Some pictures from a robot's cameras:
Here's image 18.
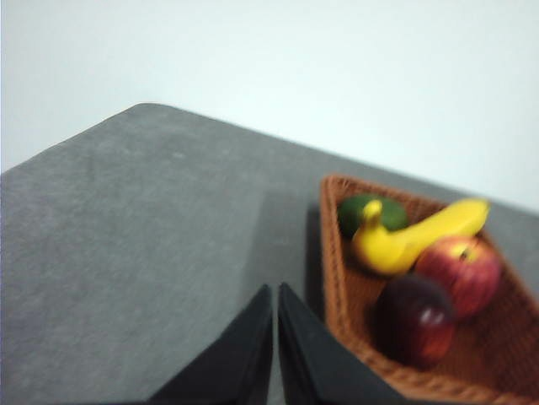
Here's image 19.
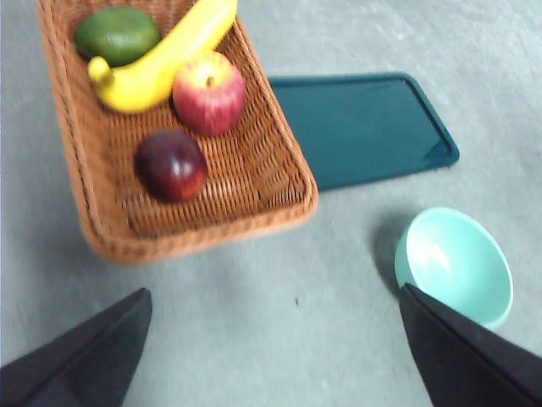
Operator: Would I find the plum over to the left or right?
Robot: left
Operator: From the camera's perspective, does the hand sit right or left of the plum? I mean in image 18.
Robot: left
